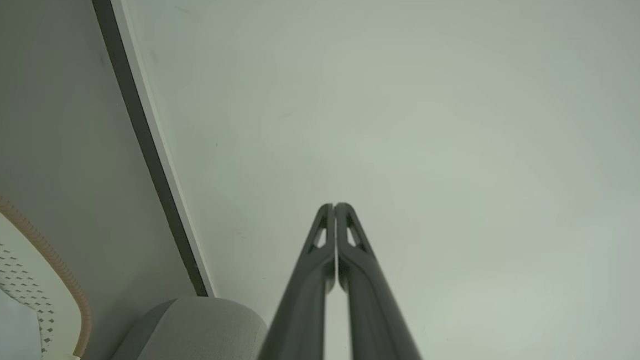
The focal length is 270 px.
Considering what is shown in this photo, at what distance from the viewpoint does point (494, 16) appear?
462 millimetres

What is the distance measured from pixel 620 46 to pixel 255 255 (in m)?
0.994

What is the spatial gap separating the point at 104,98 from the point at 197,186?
0.287 meters

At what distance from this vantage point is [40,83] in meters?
0.418

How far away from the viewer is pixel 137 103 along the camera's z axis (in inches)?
24.02

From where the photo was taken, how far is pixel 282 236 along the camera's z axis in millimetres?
808

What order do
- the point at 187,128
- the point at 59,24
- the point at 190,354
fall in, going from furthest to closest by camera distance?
the point at 187,128 > the point at 190,354 > the point at 59,24

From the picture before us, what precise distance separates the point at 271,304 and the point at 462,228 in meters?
0.694

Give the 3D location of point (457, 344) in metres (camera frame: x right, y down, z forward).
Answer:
(0.519, 0.628, 1.029)

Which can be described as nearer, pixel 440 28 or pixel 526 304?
pixel 440 28

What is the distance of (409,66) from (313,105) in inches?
8.18

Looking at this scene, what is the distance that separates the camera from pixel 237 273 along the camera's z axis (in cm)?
92.2

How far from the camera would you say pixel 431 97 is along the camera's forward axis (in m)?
0.550

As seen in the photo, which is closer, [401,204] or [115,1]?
[115,1]

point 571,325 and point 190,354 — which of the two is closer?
point 190,354

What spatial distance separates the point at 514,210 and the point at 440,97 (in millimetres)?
371

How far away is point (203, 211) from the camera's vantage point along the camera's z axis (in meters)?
0.784

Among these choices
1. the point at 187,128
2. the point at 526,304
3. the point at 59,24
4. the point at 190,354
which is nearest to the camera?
the point at 59,24

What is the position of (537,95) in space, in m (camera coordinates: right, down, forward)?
(0.439, -0.170, 0.524)

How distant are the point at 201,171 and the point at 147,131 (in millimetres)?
153

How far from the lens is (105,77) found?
543mm

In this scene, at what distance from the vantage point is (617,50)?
0.461 m

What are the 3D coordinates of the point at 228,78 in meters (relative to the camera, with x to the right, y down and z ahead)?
(-0.196, -0.214, 0.571)
